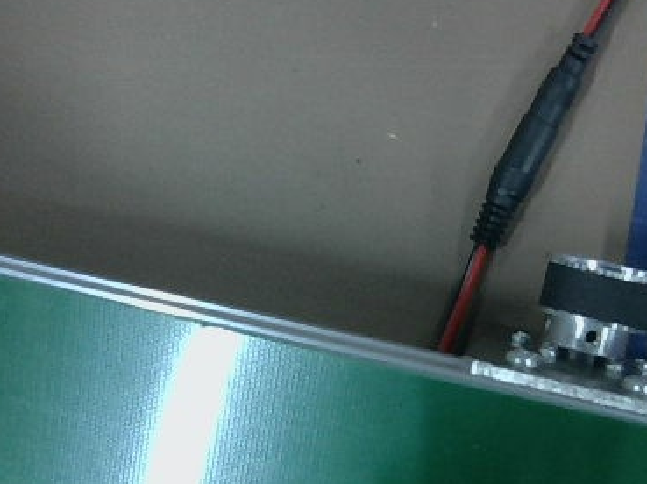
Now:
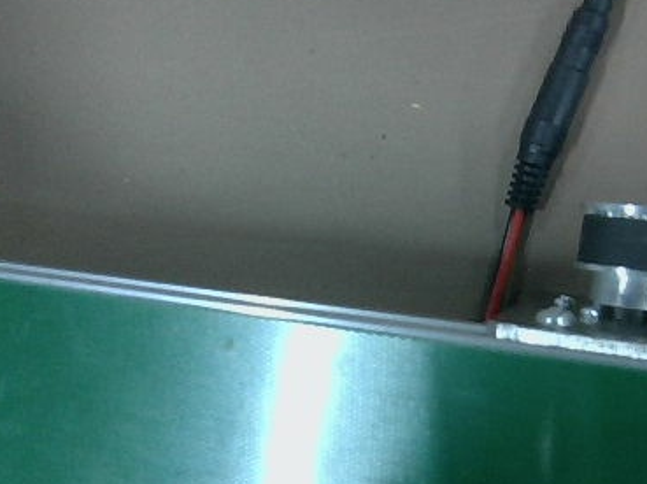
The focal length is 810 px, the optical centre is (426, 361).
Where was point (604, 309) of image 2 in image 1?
[560, 350]
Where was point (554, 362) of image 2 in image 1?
[523, 400]
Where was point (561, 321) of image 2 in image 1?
[529, 363]
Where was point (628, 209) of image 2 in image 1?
[591, 264]
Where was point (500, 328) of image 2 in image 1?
[475, 365]
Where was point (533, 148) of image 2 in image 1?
[501, 191]
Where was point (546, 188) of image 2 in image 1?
[509, 228]
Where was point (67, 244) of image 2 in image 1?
[22, 229]
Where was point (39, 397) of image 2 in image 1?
[8, 390]
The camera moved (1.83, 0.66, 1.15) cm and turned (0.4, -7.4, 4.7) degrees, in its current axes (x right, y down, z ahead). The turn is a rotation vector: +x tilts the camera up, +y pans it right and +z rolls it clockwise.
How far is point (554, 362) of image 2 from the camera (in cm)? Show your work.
Same point in image 1: (523, 400)
Lens distortion: small
With the camera's turn undone = (523, 400) rotated by (-0.4, 7.4, -4.7) degrees = (635, 394)
Shift in x = 635 - 554 = 81 px
Pixels from centre = 635 - 426 = 209 px
Depth = (focal length * move right - pixels from centre * move ahead) / shift = (810 * 1.83 - 209 * 1.15) / 81 = (1482.3 - 240.35) / 81 = 1241.95 / 81 = 15.3 cm
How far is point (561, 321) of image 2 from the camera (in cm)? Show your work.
Same point in image 1: (529, 363)
Lens distortion: small
With the camera's turn undone = (529, 363) rotated by (-0.4, 7.4, -4.7) degrees = (638, 356)
Shift in x = 638 - 561 = 77 px
Pixels from centre = 638 - 426 = 212 px
Depth = (focal length * move right - pixels from centre * move ahead) / shift = (810 * 1.83 - 212 * 1.15) / 77 = (1482.3 - 243.8) / 77 = 1238.5 / 77 = 16.1 cm
